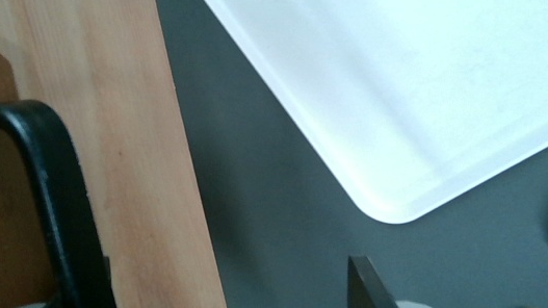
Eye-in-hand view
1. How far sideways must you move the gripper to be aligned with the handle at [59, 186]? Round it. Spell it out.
Four centimetres left
